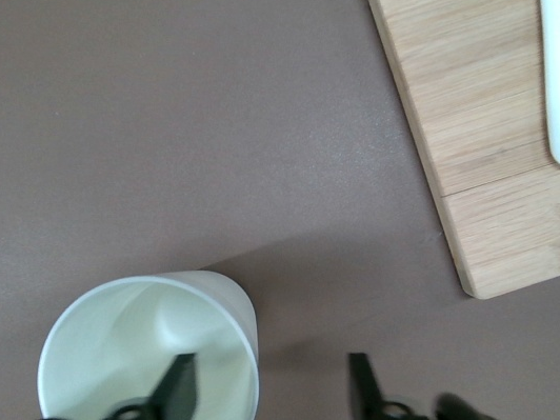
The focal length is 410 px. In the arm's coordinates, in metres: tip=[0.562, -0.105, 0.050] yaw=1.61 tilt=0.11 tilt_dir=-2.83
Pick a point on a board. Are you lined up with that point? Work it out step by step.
Board: at (527, 220)
Where the gripper would land: (268, 369)
Gap right in the picture ≈ 0.126 m
Gap up in the picture ≈ 0.058 m
Picture right, in the arm's axes = (cos(yaw), sin(yaw)) = (cos(1.61), sin(1.61)) = (-0.039, 0.999)
Picture up, in the arm's axes = (-sin(yaw), cos(yaw)) = (-0.999, -0.039)
Move = gap right × picture right + gap up × picture up = 0.126 × (-0.039, 0.999) + 0.058 × (-0.999, -0.039) = (-0.063, 0.124) m
New position = tip + move = (0.562, -0.105) + (-0.063, 0.124) = (0.499, 0.019) m
Length of the move = √((-0.063)² + 0.124²) = 0.139 m
Lined up (within 0.02 m)? 0.139 ≥ 0.02, so no
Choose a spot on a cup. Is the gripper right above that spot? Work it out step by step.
Cup: at (108, 351)
Where the gripper would land: (268, 369)
Gap right in the picture ≈ -0.068 m
Gap up in the picture ≈ 0.006 m
Picture right, in the arm's axes = (cos(yaw), sin(yaw)) = (cos(1.61), sin(1.61)) = (-0.039, 0.999)
Picture up, in the arm's axes = (-sin(yaw), cos(yaw)) = (-0.999, -0.039)
Move = gap right × picture right + gap up × picture up = -0.068 × (-0.039, 0.999) + 0.006 × (-0.999, -0.039) = (-0.003, -0.068) m
New position = tip + move = (0.562, -0.105) + (-0.003, -0.068) = (0.559, -0.173) m
Length of the move = √((-0.003)² + (-0.068)²) = 0.068 m
Lined up (within 0.02 m)? 0.068 ≥ 0.02, so no
